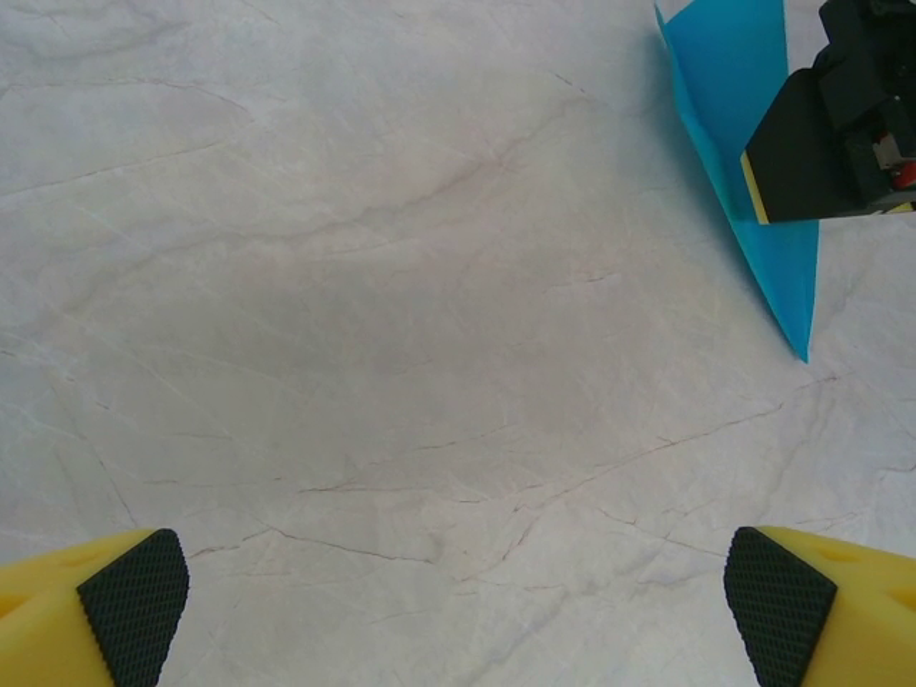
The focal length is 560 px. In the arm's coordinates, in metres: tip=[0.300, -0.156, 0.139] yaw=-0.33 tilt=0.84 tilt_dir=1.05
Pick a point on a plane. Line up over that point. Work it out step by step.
Plane: pixel (723, 88)
Where the gripper would land: (381, 560)
Offset right in the image ≈ 0.155 m
Offset up in the image ≈ 0.217 m
Image right, in the arm's axes = (cos(yaw), sin(yaw)) = (cos(-0.33), sin(-0.33)) = (0.946, -0.324)
Image up, in the arm's axes = (-sin(yaw), cos(yaw)) = (0.324, 0.946)
Move = offset right · image right + offset up · image up = 0.155 · (0.946, -0.324) + 0.217 · (0.324, 0.946) = (0.217, 0.155) m
New position = tip + move = (0.300, -0.156) + (0.217, 0.155) = (0.517, -0.001) m
Distance to move = √(0.217² + 0.155²) = 0.267 m
Lined up before moving (within 0.02 m)? 0.267 ≥ 0.02, so no
